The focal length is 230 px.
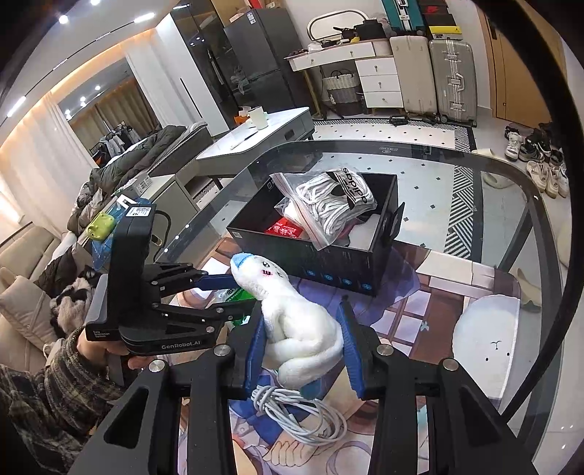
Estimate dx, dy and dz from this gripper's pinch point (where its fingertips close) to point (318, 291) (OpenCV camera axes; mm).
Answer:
(17, 7, 120)

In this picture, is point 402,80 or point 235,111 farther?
point 235,111

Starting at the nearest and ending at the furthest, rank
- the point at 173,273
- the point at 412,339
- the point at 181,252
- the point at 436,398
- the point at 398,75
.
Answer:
the point at 436,398 < the point at 412,339 < the point at 173,273 < the point at 181,252 < the point at 398,75

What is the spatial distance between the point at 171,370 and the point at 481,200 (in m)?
1.122

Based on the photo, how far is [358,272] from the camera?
20.0 centimetres

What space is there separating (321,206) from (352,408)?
182 millimetres

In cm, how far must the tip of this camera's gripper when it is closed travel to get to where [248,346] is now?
5.4

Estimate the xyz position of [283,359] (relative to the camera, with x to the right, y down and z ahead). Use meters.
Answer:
(-0.009, 0.052, 0.101)

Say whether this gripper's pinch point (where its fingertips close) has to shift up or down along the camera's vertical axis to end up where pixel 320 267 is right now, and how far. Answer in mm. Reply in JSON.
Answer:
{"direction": "up", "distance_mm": 23}

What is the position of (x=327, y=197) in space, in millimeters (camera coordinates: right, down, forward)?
(23, -52, 204)

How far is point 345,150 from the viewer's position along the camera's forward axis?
1.628ft

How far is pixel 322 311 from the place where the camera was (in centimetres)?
10.8

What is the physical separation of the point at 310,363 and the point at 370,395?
3.7cm

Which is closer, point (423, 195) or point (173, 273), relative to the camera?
point (173, 273)

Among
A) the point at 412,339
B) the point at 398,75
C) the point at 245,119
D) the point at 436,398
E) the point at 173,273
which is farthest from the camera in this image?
the point at 245,119

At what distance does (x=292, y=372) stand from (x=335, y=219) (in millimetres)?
139

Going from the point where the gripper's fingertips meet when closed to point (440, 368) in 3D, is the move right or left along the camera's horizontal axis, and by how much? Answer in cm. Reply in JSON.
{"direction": "right", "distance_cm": 5.0}

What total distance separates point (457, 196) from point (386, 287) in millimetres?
888

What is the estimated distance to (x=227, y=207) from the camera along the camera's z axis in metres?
0.513

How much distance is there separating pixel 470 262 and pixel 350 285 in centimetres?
14.7

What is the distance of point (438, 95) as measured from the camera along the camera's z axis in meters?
1.169

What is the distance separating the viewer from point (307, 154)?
0.570 m

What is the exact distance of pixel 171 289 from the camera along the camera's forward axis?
20.8 cm

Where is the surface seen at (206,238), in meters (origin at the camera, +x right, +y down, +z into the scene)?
(-0.216, -0.034, 0.466)

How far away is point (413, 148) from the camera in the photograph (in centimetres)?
39.9

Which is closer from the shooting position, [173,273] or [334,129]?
[173,273]

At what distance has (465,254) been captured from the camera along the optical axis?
635mm
